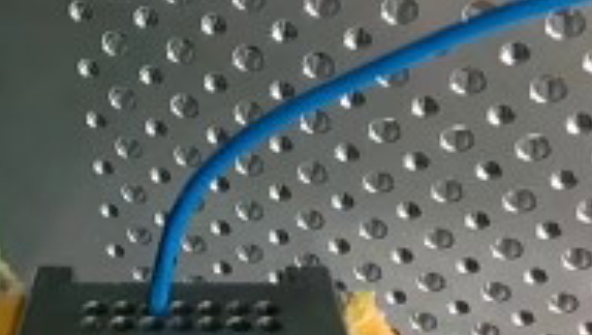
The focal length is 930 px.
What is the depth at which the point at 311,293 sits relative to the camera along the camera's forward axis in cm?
12.1

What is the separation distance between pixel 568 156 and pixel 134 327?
0.190 m

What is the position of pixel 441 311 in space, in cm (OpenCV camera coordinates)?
(4.9, 4.9, 32.5)

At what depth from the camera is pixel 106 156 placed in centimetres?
30.6

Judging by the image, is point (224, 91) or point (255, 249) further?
point (255, 249)

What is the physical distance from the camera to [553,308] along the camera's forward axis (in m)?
0.314

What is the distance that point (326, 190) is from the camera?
0.980 ft

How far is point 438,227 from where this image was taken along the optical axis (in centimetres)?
30.0

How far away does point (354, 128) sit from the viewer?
0.281m

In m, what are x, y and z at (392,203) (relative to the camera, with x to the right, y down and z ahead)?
(0.030, 0.011, 0.297)

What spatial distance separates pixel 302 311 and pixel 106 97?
0.187 m

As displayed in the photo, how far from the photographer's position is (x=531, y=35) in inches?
9.92

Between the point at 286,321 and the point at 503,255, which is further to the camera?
the point at 503,255

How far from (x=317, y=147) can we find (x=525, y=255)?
0.240 ft

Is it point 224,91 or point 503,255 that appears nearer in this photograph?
point 224,91

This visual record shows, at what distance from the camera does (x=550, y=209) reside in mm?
288

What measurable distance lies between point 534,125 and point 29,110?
15.5 cm
